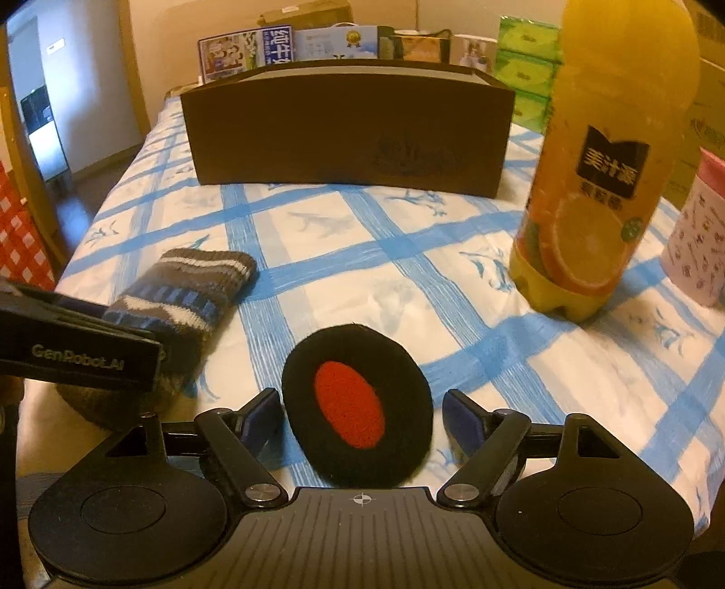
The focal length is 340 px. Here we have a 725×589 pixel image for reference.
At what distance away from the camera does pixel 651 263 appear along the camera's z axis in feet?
0.811

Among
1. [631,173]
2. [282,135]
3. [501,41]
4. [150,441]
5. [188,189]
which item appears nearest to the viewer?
[150,441]

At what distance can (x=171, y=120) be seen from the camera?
2.333 feet

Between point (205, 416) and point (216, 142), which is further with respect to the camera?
point (216, 142)

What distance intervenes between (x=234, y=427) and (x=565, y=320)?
20.6cm

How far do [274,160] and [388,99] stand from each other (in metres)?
0.132

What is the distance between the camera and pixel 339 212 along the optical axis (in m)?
0.288

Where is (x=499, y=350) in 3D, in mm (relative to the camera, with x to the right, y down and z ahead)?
(78, 22, 183)

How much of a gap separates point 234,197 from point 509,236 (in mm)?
271

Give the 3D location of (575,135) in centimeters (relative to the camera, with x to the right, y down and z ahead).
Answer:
(11.2, -9.3, 13.4)

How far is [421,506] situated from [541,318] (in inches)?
7.13

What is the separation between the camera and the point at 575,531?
0.043 m

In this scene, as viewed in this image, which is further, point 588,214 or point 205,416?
point 588,214

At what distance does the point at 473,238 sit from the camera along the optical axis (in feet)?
0.859

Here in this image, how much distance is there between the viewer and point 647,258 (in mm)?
252

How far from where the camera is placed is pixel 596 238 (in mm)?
156

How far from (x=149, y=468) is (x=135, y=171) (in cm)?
56.0

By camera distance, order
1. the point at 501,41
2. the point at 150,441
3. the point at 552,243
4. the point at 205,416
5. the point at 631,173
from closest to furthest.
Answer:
the point at 150,441 → the point at 205,416 → the point at 631,173 → the point at 552,243 → the point at 501,41

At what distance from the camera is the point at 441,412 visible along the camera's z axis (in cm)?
15.1

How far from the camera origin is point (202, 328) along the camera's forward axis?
17.4cm

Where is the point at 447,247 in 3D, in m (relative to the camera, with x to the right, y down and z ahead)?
(0.065, -0.050, 0.252)

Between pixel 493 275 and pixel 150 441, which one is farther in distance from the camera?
pixel 493 275

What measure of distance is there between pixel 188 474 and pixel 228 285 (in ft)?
0.509
